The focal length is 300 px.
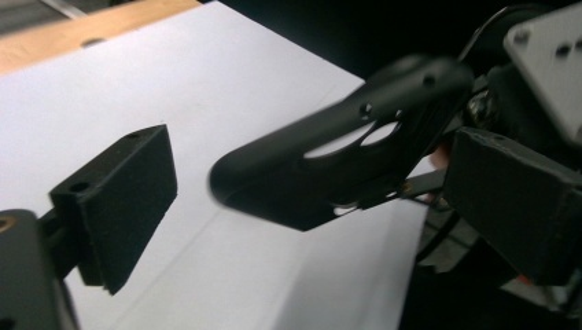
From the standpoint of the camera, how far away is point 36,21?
1.407 metres

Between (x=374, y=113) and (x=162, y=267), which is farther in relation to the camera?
(x=162, y=267)

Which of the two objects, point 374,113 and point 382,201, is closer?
point 374,113

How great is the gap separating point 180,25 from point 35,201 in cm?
35.9

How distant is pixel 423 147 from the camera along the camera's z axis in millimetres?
153

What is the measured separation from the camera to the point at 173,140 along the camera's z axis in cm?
34.4

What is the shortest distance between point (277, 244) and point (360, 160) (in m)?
0.171

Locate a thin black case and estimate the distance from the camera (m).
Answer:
[328,165], 0.152 m

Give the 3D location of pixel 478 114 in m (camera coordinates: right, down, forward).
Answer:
(0.107, -0.029, 0.170)

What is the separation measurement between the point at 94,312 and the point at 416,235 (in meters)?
0.323

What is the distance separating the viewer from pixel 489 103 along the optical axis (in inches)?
6.63

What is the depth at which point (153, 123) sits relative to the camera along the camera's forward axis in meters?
0.352

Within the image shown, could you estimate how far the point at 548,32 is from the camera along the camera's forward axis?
131 mm

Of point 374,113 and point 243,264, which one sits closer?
point 374,113

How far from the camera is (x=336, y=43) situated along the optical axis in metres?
0.775

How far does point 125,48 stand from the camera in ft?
1.393

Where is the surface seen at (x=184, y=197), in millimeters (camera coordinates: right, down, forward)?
(-108, 32, 302)

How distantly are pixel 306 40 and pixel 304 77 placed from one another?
1.178 feet
